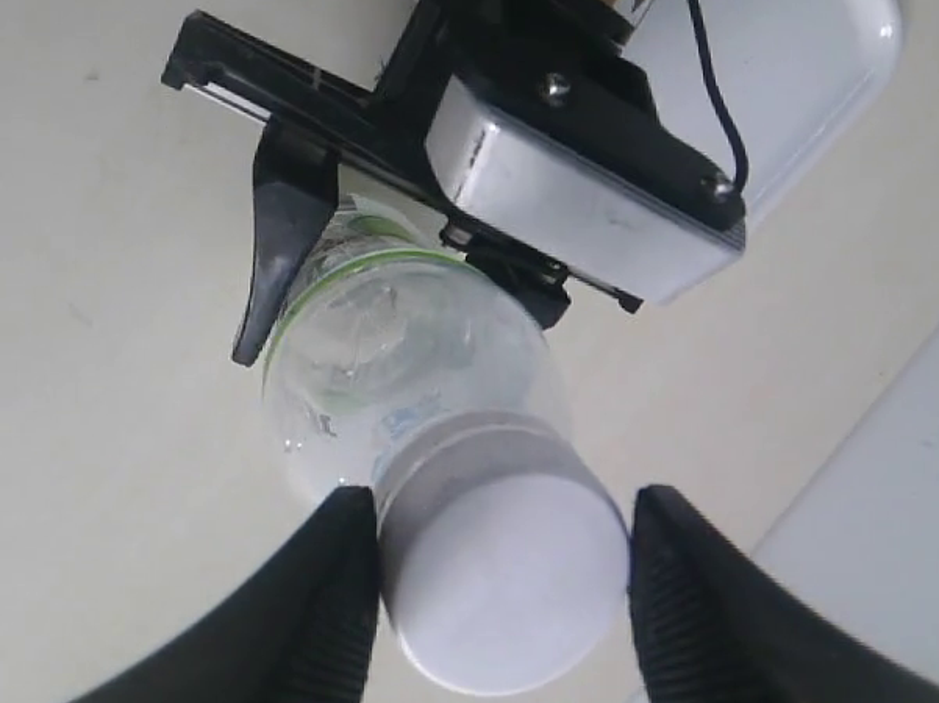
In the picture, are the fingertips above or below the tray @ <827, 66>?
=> below
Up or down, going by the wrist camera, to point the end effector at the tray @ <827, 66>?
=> up
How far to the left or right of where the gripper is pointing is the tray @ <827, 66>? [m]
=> 0.177 m to the right
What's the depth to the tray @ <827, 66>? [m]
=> 0.412 m
